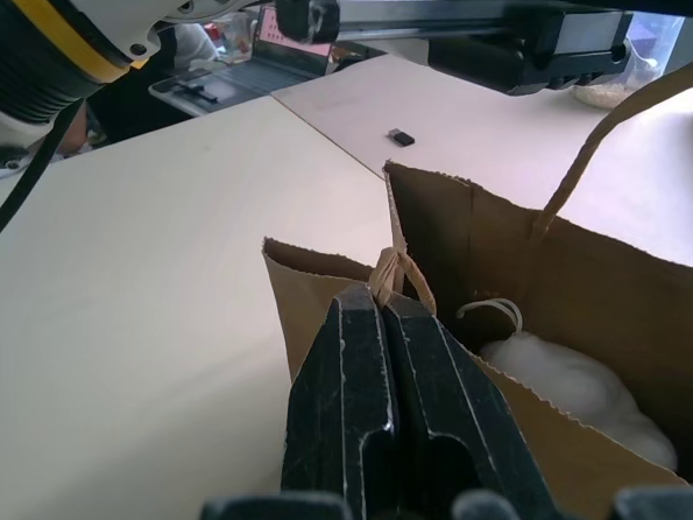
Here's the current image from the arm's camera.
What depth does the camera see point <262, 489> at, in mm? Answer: 231
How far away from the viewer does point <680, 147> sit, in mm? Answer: 451
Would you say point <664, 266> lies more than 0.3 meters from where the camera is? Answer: no
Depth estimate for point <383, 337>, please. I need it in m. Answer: 0.072
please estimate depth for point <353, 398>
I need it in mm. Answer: 61
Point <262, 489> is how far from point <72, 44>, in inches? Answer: 8.3
